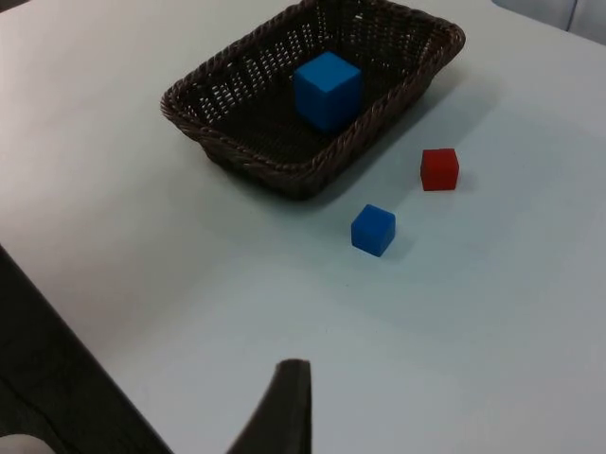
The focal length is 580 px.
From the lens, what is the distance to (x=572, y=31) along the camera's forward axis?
756 millimetres

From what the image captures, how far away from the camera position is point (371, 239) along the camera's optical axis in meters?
0.489

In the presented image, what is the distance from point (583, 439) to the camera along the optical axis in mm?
387

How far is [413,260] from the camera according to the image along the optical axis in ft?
1.625

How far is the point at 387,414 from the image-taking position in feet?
1.328

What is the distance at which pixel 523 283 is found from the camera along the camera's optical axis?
47.4 centimetres

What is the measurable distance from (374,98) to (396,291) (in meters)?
0.261

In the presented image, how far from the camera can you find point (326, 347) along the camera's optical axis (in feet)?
1.452

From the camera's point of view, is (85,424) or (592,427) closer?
(592,427)

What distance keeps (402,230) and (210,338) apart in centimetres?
19.5

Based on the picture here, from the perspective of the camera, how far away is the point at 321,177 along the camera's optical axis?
20.30 inches

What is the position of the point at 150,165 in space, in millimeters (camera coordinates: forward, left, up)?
(596, 157, 81)

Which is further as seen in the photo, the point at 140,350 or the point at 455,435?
the point at 140,350

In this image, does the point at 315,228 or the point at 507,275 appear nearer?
the point at 507,275

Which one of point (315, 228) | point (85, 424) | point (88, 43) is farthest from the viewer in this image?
point (85, 424)

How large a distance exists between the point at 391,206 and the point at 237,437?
0.254 metres

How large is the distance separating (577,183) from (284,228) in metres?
0.279

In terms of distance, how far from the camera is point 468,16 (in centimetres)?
76.3

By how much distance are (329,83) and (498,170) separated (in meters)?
0.185

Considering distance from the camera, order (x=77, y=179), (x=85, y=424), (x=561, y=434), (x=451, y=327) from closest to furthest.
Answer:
1. (x=561, y=434)
2. (x=451, y=327)
3. (x=77, y=179)
4. (x=85, y=424)

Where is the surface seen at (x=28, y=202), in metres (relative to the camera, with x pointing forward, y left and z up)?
(0.568, 0.266, 0.039)

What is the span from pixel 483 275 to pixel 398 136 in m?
0.195

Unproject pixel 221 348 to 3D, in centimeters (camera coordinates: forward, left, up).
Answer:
(44.7, 6.3, -8.2)
